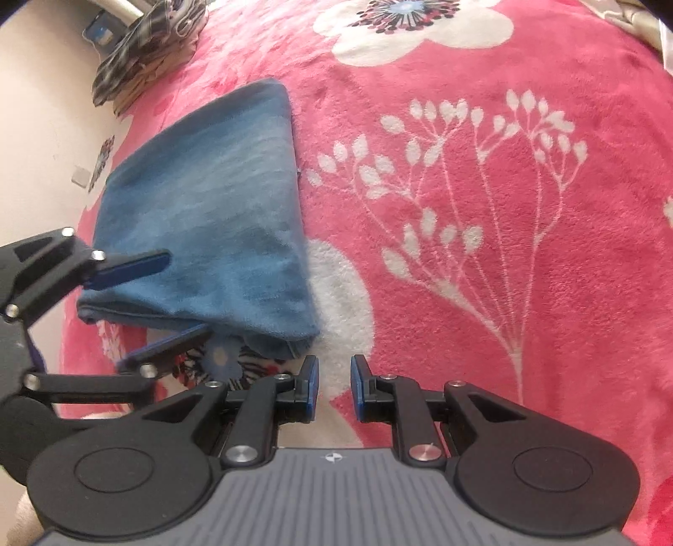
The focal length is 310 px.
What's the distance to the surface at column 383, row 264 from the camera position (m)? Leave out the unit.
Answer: 0.181
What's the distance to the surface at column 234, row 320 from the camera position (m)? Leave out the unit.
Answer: 0.170
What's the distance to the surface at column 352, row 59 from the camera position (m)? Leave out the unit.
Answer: 0.237
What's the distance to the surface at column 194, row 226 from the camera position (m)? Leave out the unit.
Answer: 0.204
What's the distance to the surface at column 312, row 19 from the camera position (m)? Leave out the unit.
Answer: 0.293
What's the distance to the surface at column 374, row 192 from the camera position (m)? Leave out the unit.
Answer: 0.194
